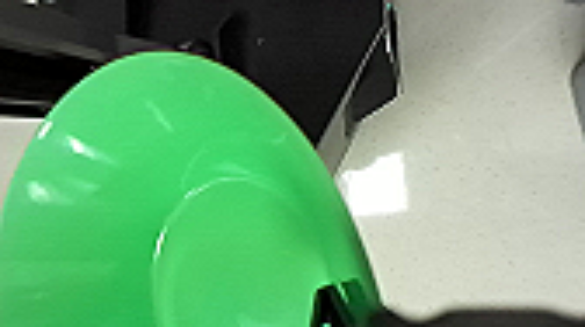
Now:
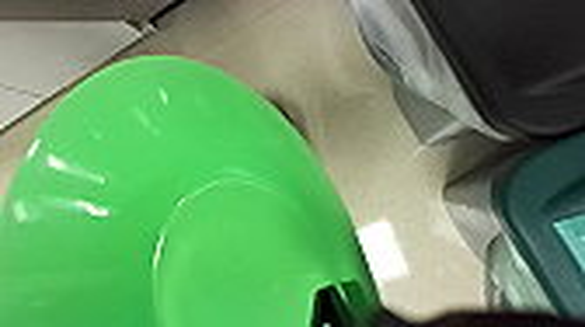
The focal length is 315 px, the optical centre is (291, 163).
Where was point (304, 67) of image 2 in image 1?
out of view
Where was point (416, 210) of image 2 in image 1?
[528, 93]
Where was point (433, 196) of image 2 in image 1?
[558, 77]
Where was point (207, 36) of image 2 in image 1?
out of view
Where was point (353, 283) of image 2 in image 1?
on the gripper
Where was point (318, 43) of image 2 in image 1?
out of view
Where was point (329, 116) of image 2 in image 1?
out of view
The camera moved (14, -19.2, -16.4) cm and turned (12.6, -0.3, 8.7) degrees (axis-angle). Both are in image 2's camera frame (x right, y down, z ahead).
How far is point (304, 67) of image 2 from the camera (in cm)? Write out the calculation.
In image 1: out of view, so can't triangulate
Depth ≈ 92.0 cm
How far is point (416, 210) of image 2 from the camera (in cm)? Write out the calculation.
In image 1: (528, 93)
Lens distortion: small
Corrected for the turn = (528, 93) rotated by (-12.6, 0.3, -8.7) degrees = (514, 129)
Disparity in x = 514 - 416 = 98 px
Pixels from centre = 514 - 291 = 223 px
Depth = (focal length · move right - pixels from centre · move ahead) / disparity = (315 · 14 - 223 · (-16.4)) / 98 = (4410 - (-3657.2)) / 98 = 8067.2 / 98 = 82.3 cm
